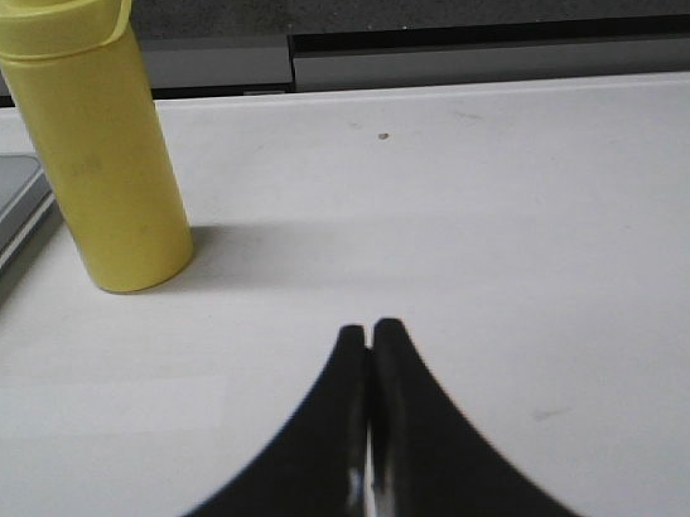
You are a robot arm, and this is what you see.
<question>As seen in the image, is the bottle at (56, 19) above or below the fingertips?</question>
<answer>above</answer>
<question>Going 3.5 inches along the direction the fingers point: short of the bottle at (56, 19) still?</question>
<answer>yes</answer>
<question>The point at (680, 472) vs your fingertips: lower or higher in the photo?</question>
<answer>lower</answer>
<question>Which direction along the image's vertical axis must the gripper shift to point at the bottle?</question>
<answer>up</answer>
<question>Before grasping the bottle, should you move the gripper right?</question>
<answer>no</answer>
